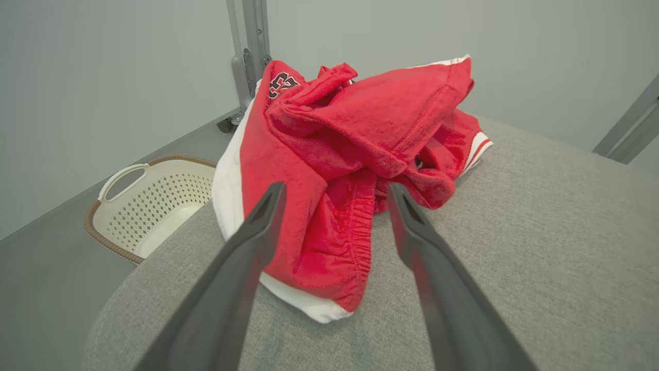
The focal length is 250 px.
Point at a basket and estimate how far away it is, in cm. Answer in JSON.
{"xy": [131, 220], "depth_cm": 54.3}
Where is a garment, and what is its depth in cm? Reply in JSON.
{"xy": [337, 137], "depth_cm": 15.9}
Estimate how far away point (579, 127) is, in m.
0.555
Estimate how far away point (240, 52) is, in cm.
79.3
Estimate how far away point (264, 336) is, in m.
0.158
